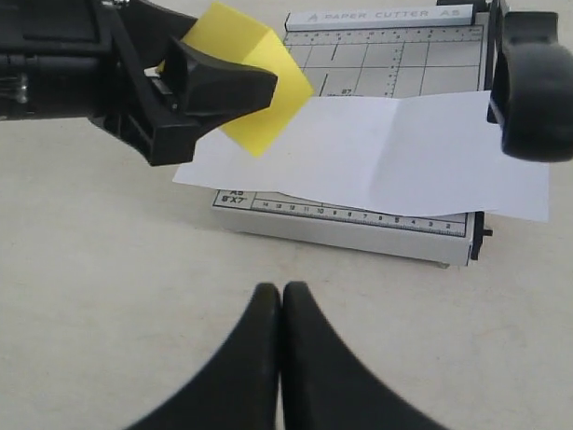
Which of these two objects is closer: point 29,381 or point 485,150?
point 485,150

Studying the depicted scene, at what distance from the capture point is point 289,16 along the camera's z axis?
427 millimetres

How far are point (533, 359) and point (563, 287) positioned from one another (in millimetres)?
49

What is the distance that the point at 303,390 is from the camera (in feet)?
0.24

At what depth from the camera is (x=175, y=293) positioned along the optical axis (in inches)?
13.57

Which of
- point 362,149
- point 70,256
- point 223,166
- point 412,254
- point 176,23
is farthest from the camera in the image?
point 70,256

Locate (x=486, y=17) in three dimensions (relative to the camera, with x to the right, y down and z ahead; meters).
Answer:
(0.164, -0.162, 0.373)

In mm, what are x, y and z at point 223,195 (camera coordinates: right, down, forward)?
(-46, -14, 336)

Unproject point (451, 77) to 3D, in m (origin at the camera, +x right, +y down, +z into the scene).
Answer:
(0.125, -0.104, 0.347)

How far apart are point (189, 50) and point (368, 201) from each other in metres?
0.15

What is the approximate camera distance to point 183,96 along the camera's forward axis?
21.2 cm

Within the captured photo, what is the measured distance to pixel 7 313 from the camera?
0.37 meters

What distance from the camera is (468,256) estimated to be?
287mm

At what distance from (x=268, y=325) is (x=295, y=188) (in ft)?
0.76

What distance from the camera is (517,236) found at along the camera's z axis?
1.009ft

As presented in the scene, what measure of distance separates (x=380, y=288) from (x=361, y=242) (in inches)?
1.28

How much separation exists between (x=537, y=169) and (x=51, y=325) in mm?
354

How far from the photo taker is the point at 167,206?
15.50 inches

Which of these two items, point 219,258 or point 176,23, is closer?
point 176,23

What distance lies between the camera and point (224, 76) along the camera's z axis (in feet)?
0.75

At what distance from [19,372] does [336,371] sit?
0.34 meters

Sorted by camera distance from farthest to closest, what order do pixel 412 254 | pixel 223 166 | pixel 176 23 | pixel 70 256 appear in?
pixel 70 256 > pixel 223 166 > pixel 412 254 > pixel 176 23

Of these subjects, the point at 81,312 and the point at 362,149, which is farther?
the point at 81,312
